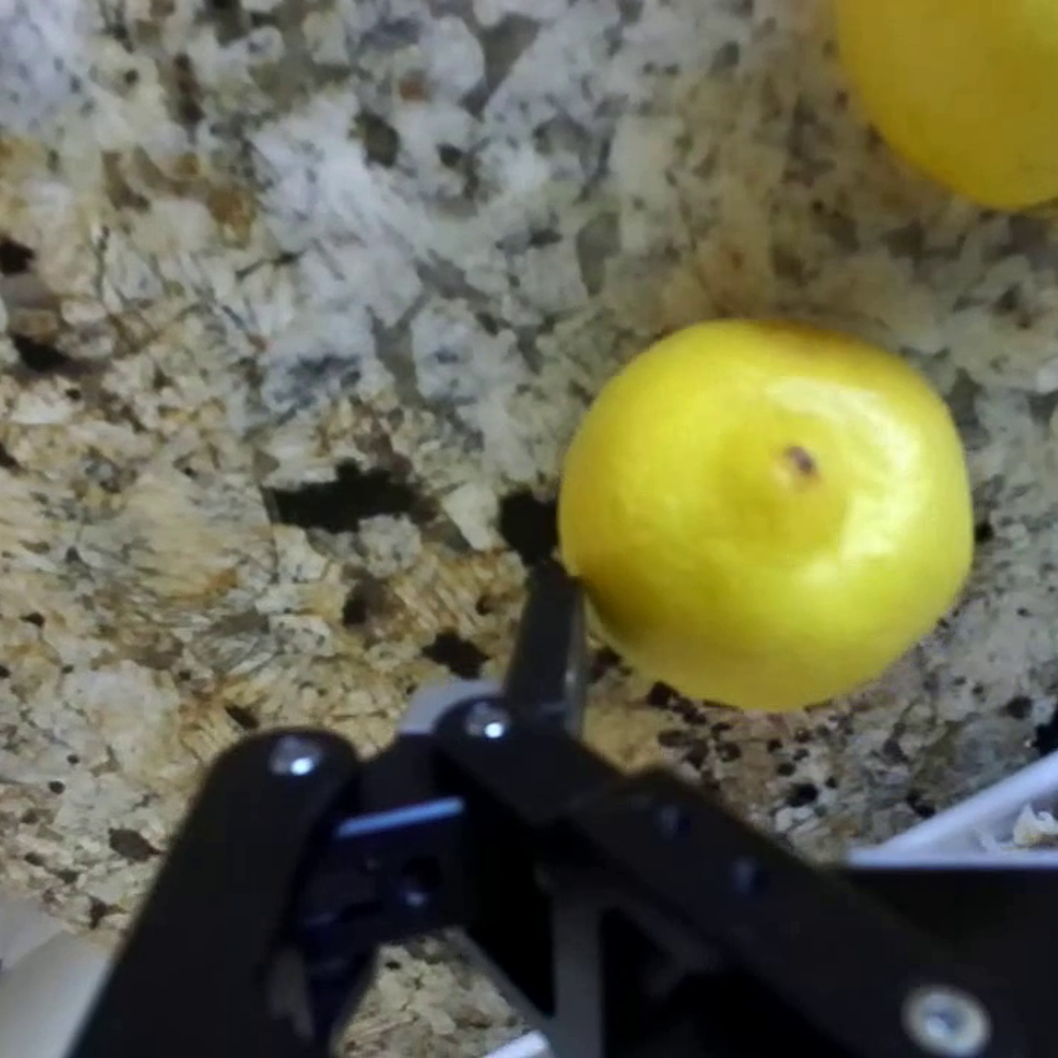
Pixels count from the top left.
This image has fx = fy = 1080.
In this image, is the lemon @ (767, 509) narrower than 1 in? no
